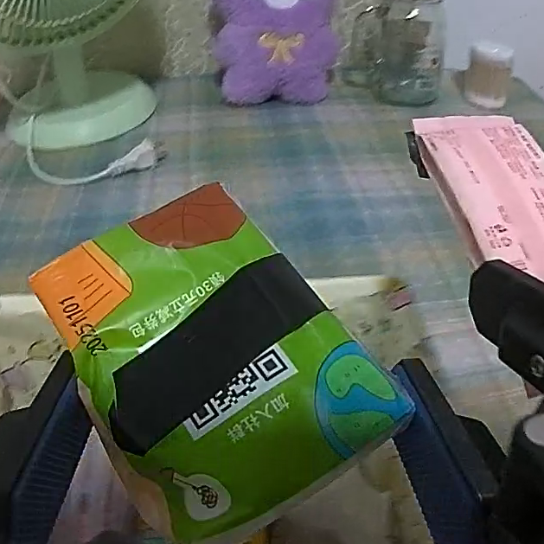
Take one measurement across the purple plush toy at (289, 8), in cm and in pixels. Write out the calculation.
True size: about 12.6 cm
Edges: (216, 10), (332, 8)
Size in the image = sqrt((332 - 216)^2 + (10 - 8)^2) = 116 px
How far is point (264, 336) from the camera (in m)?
0.102
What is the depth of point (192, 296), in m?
0.109
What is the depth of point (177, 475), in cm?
8.9
